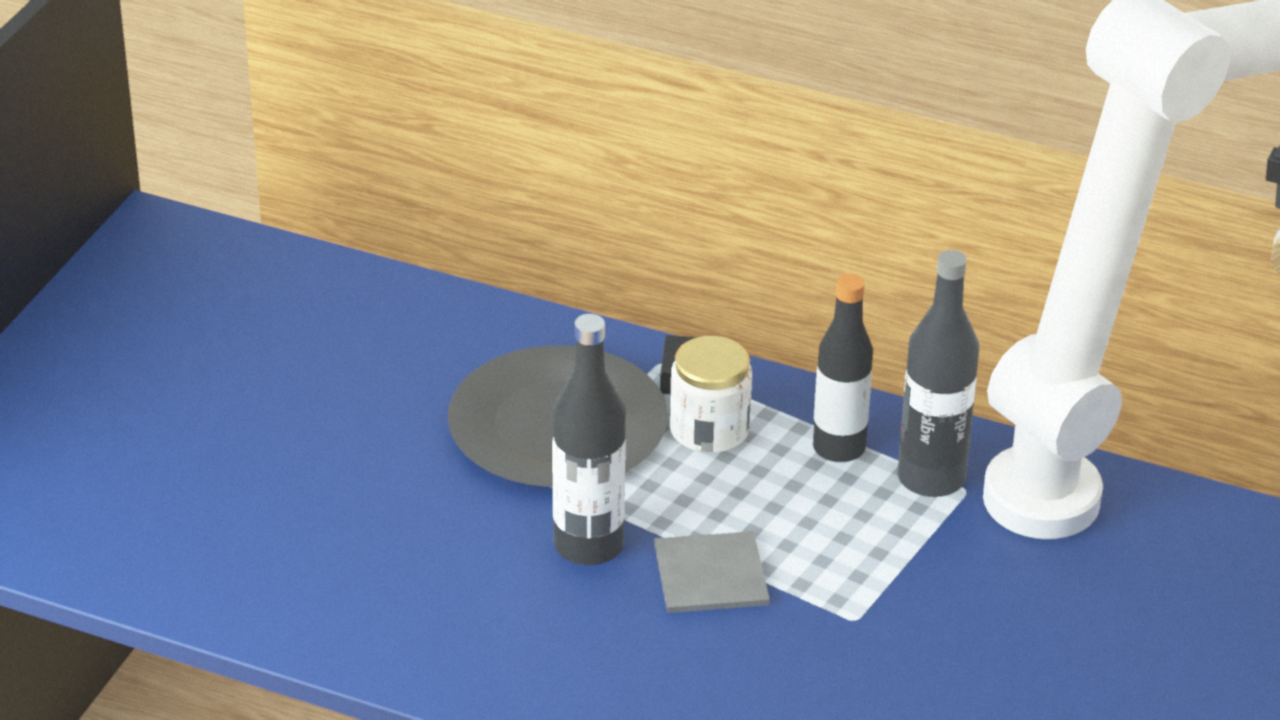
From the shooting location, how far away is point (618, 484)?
3282 mm

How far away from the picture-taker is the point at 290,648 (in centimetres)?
322.9

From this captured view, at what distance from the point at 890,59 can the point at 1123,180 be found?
220.5 cm

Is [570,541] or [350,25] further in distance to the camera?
[350,25]

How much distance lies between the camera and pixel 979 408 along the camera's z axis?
3.964 m

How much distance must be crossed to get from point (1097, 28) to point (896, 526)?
608 mm

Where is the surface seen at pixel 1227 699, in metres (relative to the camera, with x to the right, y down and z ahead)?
(0.602, 0.348, 3.190)

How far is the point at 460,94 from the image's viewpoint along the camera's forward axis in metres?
3.995

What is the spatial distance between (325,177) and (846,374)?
41.35 inches

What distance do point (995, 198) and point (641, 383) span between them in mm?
525

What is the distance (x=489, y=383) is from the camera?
3551 millimetres

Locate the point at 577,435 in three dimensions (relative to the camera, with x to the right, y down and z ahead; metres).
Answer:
(-0.065, 0.078, 3.221)

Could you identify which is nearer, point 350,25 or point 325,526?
point 325,526

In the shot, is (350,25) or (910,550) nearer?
(910,550)

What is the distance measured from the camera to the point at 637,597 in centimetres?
329.6

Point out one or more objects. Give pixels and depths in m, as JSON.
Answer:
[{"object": "plate", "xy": [520, 411], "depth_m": 3.524}, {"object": "jar", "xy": [711, 394], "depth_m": 3.421}]

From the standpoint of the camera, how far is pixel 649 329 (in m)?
3.650

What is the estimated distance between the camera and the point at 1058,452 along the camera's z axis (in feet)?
10.788
